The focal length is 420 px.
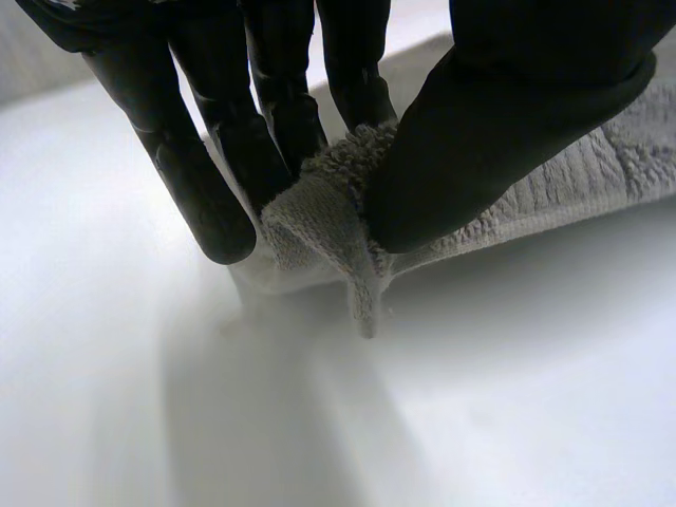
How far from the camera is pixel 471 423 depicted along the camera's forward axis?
17.1 cm

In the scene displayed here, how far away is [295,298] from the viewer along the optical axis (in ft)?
0.764

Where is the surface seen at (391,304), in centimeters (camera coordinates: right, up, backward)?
(2.7, -2.5, -21.6)

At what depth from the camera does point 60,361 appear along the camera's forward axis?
0.234 meters

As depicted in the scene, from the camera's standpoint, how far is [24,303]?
0.271 meters

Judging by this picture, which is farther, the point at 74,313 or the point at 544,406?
the point at 74,313

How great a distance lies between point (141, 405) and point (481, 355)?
0.551ft

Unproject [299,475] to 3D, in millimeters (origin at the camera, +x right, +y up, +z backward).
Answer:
(-16, -91, -171)

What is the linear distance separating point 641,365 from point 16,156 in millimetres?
575

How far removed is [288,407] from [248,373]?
29 millimetres

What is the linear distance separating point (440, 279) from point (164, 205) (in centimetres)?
22.3

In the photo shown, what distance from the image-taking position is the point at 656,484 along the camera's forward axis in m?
0.147

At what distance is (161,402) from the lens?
206 mm

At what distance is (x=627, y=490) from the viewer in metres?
0.147

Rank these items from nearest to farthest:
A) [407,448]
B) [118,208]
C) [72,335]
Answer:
[407,448] → [72,335] → [118,208]

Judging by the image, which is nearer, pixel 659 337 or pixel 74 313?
pixel 659 337

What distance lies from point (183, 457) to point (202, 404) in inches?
0.97

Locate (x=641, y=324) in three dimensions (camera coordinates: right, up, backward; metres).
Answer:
(0.135, -0.030, -0.184)

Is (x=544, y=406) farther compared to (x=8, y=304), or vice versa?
(x=8, y=304)

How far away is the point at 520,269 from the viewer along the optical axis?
214mm

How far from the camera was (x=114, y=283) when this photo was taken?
0.886 feet

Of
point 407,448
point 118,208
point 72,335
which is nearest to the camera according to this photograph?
point 407,448

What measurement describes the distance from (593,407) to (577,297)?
0.053 m
